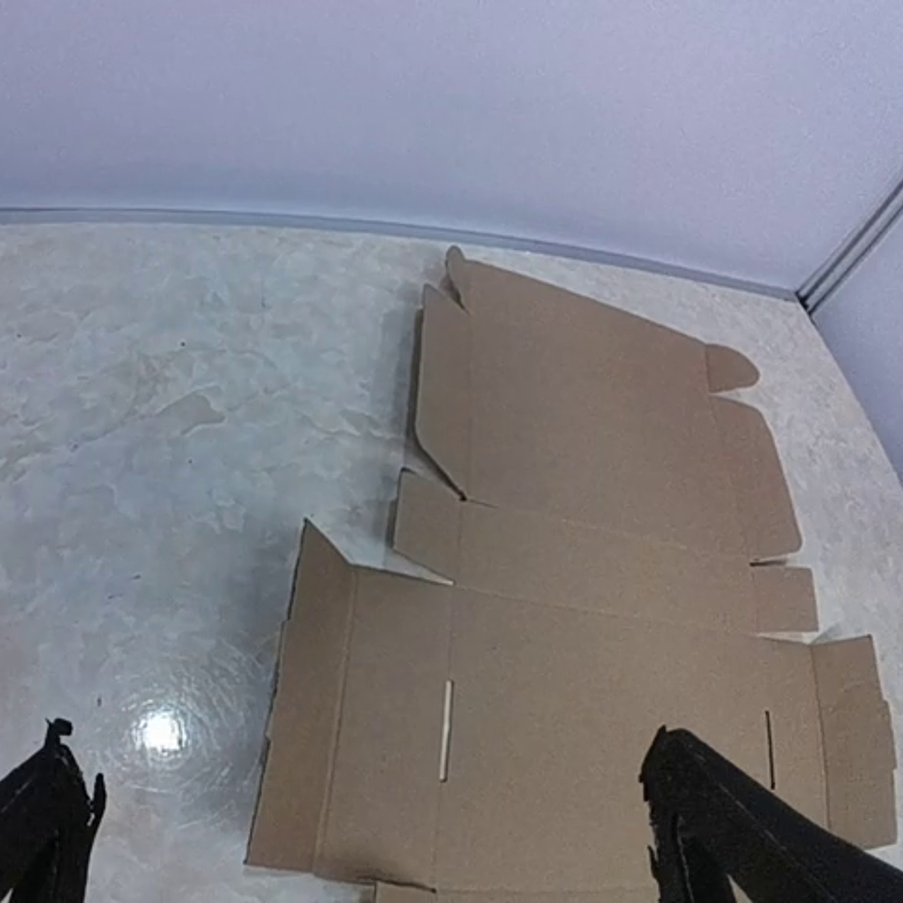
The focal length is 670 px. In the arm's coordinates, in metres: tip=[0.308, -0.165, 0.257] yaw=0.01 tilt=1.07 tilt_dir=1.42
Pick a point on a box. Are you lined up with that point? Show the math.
Box: pixel (461, 725)
Going straight down, the gripper lands at: (229, 826)
Error right in the picture ≈ 0.127 m
Error up in the picture ≈ 0.058 m
Picture right, in the arm's axes = (cos(yaw), sin(yaw)) = (cos(0.01), sin(0.01)) = (1.000, 0.010)
Picture up, in the arm's axes = (-sin(yaw), cos(yaw)) = (-0.010, 1.000)
Move = error right × picture right + error up × picture up = 0.127 × (1.000, 0.010) + 0.058 × (-0.010, 1.000) = (0.126, 0.059) m
Goal = tip + move = (0.308, -0.165) + (0.126, 0.059) = (0.434, -0.106) m
Distance to move = √(0.126² + 0.059²) = 0.139 m
Lined up (within 0.02 m)? 0.139 ≥ 0.02, so no
